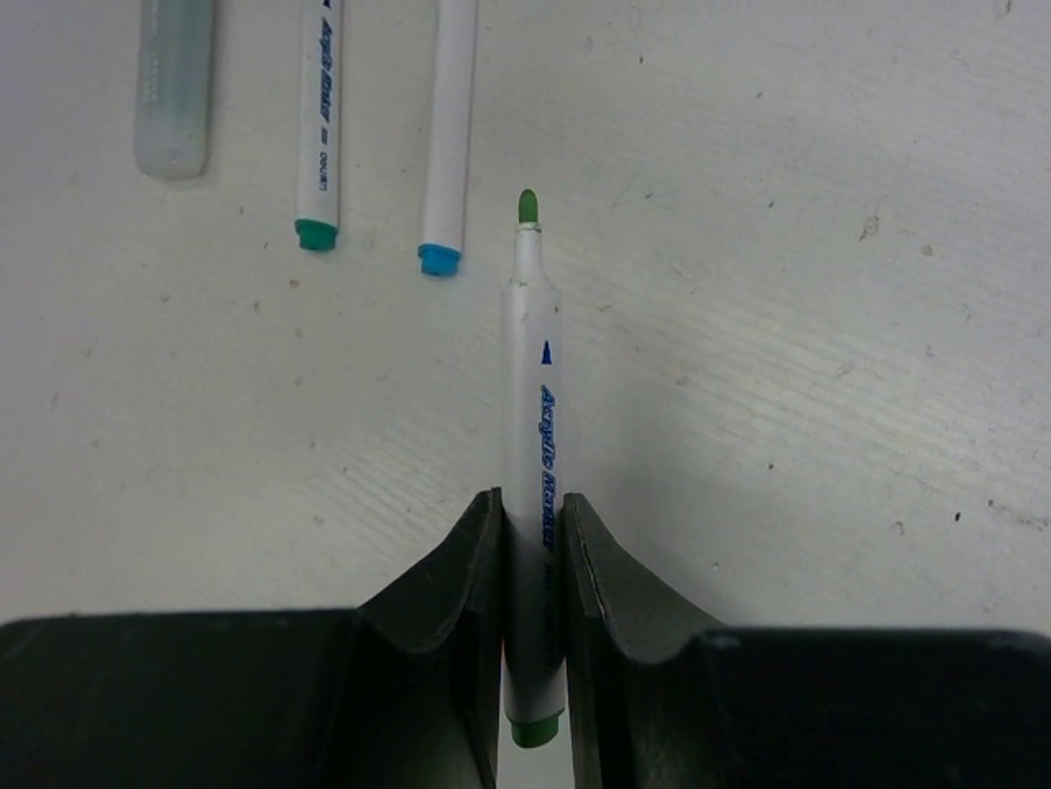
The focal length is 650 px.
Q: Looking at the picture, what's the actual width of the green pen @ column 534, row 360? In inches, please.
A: About 0.5 in.
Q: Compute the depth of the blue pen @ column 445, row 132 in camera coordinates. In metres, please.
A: The depth is 0.197 m.
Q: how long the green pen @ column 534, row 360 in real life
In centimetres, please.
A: It comes to about 12.4 cm.
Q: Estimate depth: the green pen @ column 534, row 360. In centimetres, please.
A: Its depth is about 13.4 cm.
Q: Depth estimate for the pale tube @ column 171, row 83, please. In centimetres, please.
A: Looks like 21.1 cm.
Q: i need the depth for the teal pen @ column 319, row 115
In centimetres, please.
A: Somewhere near 20.1 cm.
